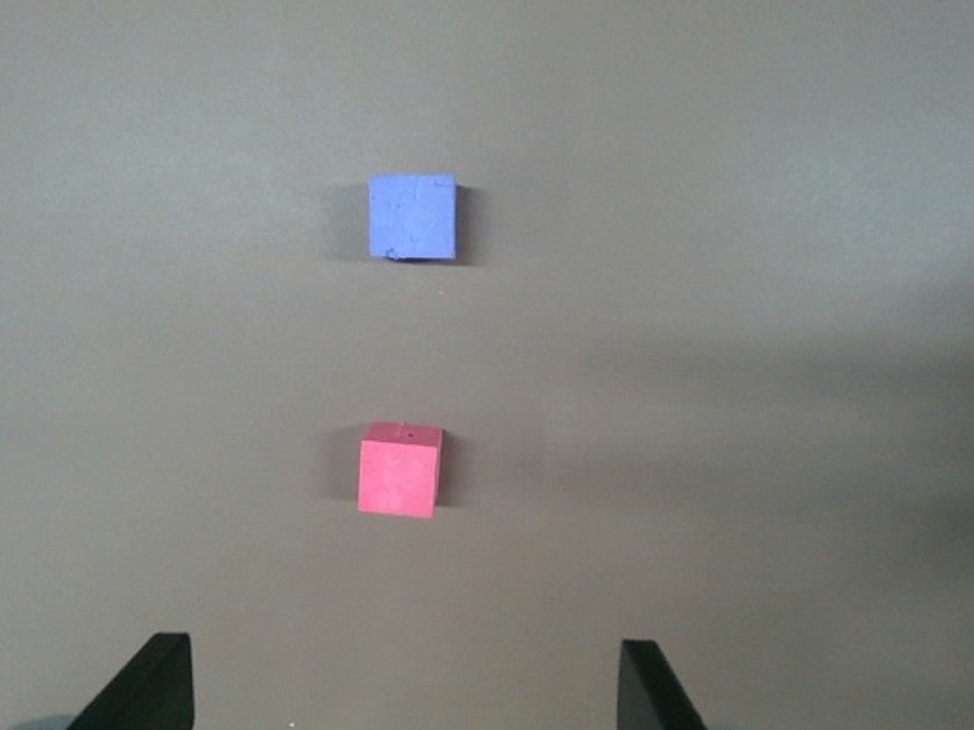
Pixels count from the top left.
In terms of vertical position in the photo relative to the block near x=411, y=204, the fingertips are further down.
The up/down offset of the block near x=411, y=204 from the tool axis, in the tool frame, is 0.177 meters up.
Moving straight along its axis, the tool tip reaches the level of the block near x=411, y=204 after 0.377 meters.
